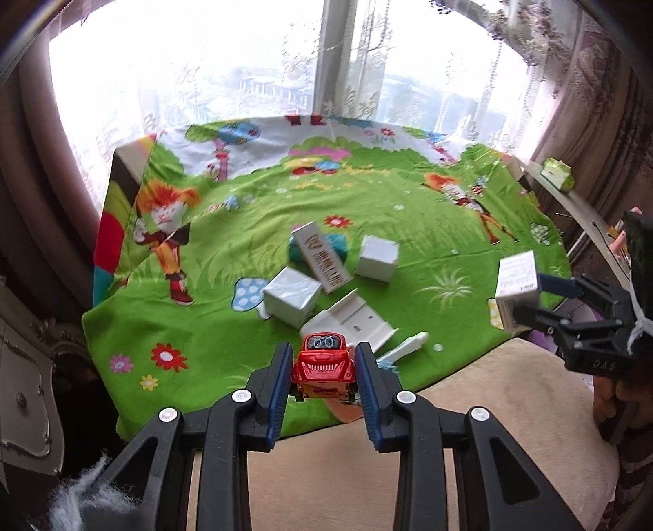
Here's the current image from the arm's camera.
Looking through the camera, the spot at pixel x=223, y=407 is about 7 centimetres away.
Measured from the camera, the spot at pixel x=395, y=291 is 30 centimetres away.
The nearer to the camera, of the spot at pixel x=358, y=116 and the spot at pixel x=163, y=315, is the spot at pixel x=163, y=315.
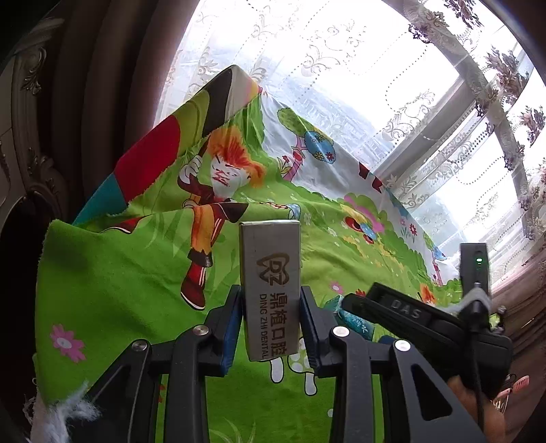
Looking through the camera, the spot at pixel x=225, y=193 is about 24 centimetres away.
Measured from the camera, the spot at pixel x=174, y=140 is 16 centimetres away.
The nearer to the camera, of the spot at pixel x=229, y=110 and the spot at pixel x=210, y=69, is the spot at pixel x=229, y=110.
